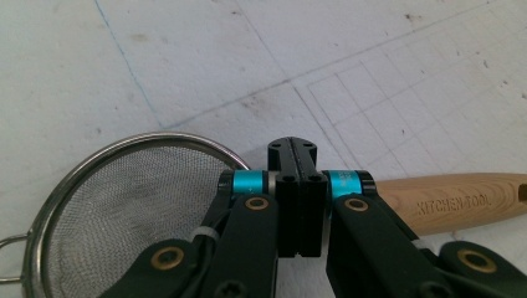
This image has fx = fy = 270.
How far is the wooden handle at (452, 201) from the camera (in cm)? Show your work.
Actual size ≈ 2.0 cm
Edge pixels: (450, 175), (456, 228)
Apparent size = sqrt((456 - 450)^2 + (228 - 175)^2) = 53 px
Distance = focal length * actual size / apparent size = 270 * 2.0 / 53 = 10.2 cm
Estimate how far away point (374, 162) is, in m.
0.127
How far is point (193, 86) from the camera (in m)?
0.120
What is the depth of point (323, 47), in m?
0.147
